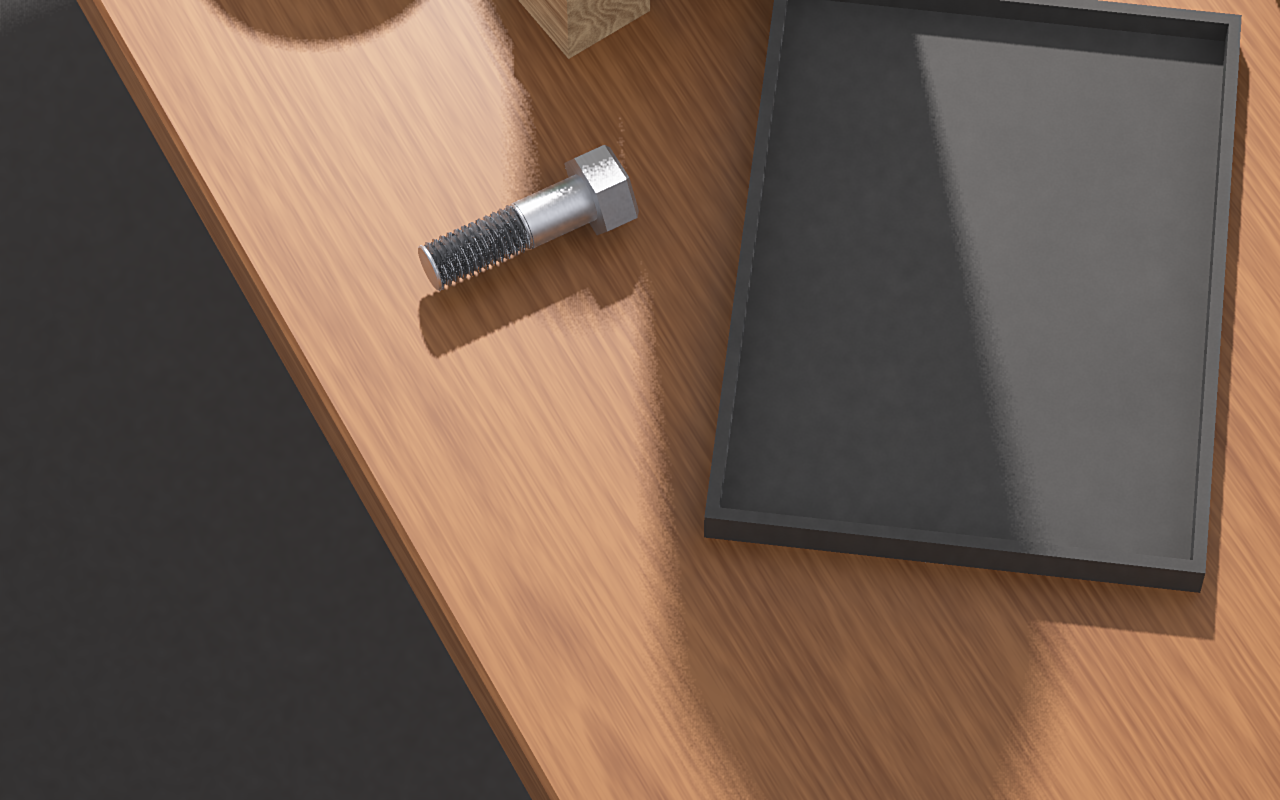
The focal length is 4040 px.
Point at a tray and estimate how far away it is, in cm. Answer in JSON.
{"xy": [983, 287], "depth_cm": 125.9}
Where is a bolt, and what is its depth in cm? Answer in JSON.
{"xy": [536, 219], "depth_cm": 125.3}
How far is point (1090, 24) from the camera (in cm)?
130.6
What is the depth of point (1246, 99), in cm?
129.7
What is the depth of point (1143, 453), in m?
1.230
